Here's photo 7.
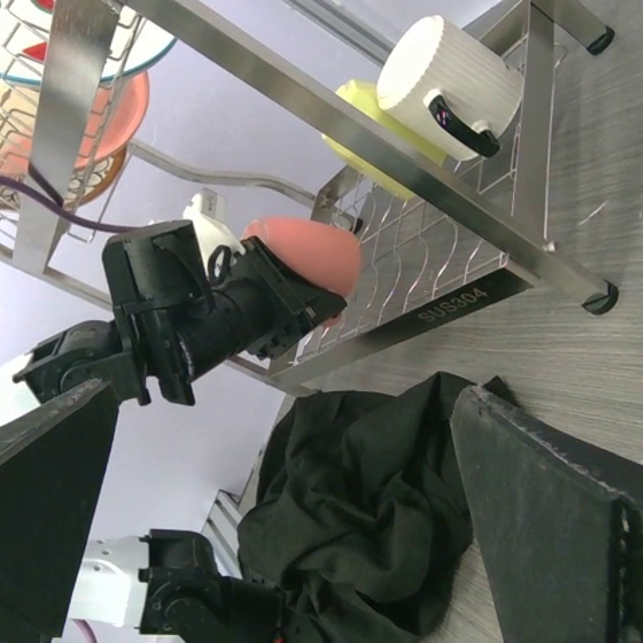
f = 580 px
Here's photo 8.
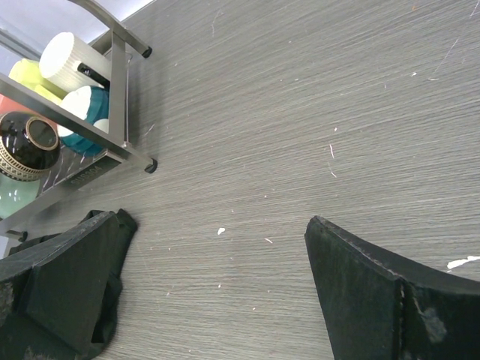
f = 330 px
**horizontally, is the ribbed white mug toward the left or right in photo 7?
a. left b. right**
b. right

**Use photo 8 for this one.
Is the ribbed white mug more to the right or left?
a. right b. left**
b. left

